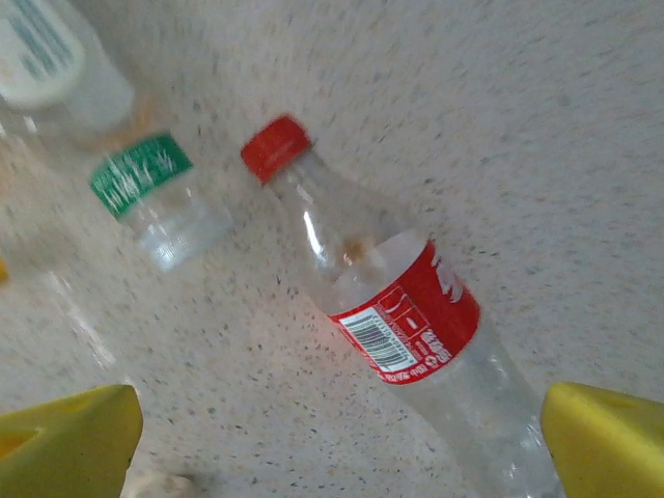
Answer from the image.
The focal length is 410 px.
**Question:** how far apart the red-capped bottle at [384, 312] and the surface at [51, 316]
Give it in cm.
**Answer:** 16.5 cm

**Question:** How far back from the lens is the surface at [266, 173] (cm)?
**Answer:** 17.1 cm

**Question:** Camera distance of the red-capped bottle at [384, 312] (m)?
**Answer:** 0.170 m

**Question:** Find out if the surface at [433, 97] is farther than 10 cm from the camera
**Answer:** Yep

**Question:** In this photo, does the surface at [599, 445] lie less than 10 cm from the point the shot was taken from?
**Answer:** Yep

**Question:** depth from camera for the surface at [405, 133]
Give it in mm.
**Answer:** 222 mm

